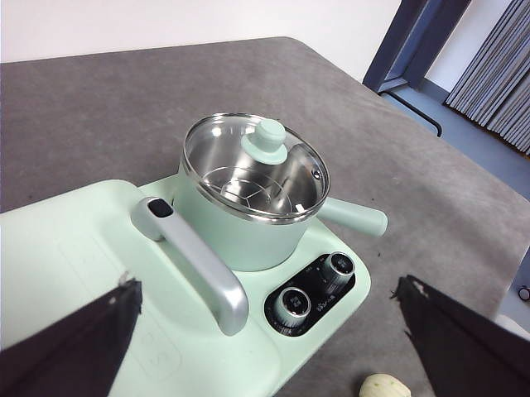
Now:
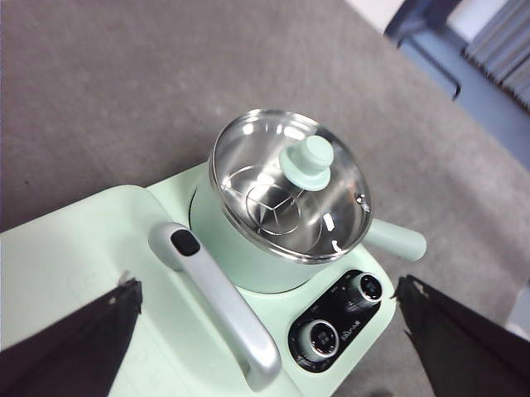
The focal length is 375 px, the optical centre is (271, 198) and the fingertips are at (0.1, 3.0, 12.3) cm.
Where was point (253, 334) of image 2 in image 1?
[222, 278]
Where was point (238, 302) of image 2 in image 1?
[209, 253]
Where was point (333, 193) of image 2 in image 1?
[295, 174]
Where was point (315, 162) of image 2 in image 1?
[270, 137]
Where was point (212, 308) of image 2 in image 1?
[185, 259]
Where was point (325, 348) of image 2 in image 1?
[297, 310]
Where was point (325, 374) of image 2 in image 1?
[301, 338]
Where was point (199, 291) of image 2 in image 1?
[175, 250]
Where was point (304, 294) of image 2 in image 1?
[280, 272]
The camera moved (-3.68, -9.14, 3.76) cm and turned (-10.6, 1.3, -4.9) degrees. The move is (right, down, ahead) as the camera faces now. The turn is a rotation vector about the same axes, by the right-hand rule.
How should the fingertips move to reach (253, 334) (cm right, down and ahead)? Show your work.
Match in image 1: (222, 278)
Lens distortion: small
Corrected for the turn = (222, 278) rotated by (10.6, -1.3, 4.9) degrees = (211, 203)
Disparity in y = 203 - 334 = -131 px
Pixels from centre = 203 - 198 = 5 px
Depth = (focal length · move down - pixels from centre · move ahead) / disparity = (375 · (-9.14) - 5 · 3.76) / (-131) = (-3427.5 - 18.8) / (-131) = -3446.3 / (-131) = 26.3 cm
Right of the camera = (x - centre x) · depth / focal length = (253 - 271) · 26.3 / 375 = -1.3 cm
Down from the camera = (y - centre y) · depth / focal length = (334 - 198) · 26.3 / 375 = 9.5 cm
Offset = (right, down, depth) - fingertips = (-1.3, 9.5, 26.3) - (0.1, 3.0, 12.3) = (-1.4, 6.5, 14.0) cm
If I closed now, would that point be between the fingertips? no
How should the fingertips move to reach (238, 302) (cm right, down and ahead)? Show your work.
Match in image 1: (209, 253)
Lens distortion: small
Corrected for the turn = (209, 253) rotated by (10.6, -1.3, 4.9) degrees = (199, 178)
Disparity in y = 178 - 302 = -124 px
Pixels from centre = 178 - 198 = -20 px
Depth = (focal length · move down - pixels from centre · move ahead) / disparity = (375 · (-9.14) - (-20) · 3.76) / (-124) = (-3427.5 - (-75.2)) / (-124) = -3352.3 / (-124) = 27.0 cm
Right of the camera = (x - centre x) · depth / focal length = (238 - 271) · 27.0 / 375 = -2.4 cm
Down from the camera = (y - centre y) · depth / focal length = (302 - 198) · 27.0 / 375 = 7.5 cm
Offset = (right, down, depth) - fingertips = (-2.4, 7.5, 27.0) - (0.1, 3.0, 12.3) = (-2.5, 4.5, 14.7) cm
If I closed now, would that point be between the fingertips? no
